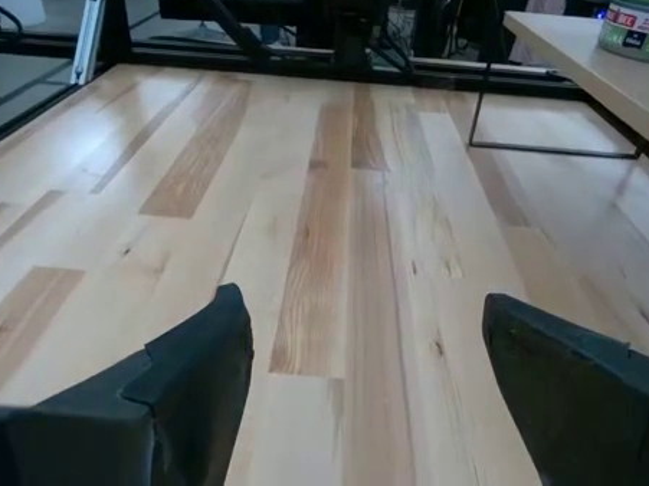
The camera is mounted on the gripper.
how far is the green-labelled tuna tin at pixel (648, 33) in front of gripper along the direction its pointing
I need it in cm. 25.3 cm
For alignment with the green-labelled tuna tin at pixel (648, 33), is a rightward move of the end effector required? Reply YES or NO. YES
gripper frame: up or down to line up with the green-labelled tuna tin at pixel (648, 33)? up
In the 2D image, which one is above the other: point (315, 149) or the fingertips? point (315, 149)
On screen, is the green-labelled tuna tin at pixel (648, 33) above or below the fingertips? above
